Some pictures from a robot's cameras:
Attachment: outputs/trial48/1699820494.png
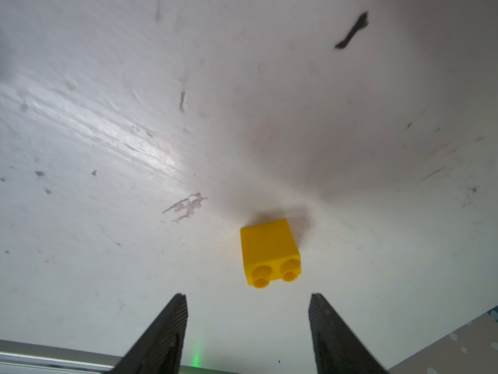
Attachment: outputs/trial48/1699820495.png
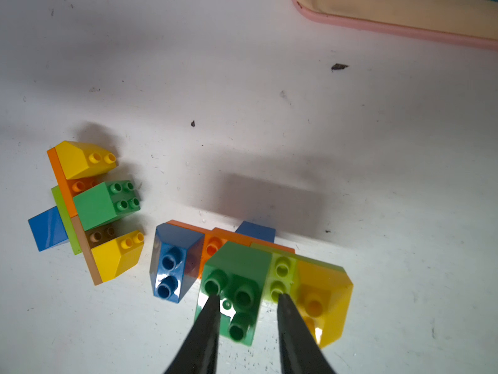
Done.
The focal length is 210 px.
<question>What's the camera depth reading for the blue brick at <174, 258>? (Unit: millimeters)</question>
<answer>117mm</answer>
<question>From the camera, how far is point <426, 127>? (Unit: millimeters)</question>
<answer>173mm</answer>
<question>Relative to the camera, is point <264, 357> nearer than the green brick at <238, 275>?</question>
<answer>No</answer>
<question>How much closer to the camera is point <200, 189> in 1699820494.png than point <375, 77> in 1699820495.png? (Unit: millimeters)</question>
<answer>55mm</answer>
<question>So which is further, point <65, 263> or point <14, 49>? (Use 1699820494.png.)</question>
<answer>Point <65, 263></answer>
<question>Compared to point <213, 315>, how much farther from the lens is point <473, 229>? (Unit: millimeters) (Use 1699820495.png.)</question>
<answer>90mm</answer>
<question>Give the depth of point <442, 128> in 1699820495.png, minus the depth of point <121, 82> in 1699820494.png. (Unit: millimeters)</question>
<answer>81mm</answer>
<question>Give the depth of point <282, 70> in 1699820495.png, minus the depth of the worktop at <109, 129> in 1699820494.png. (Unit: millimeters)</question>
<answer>88mm</answer>
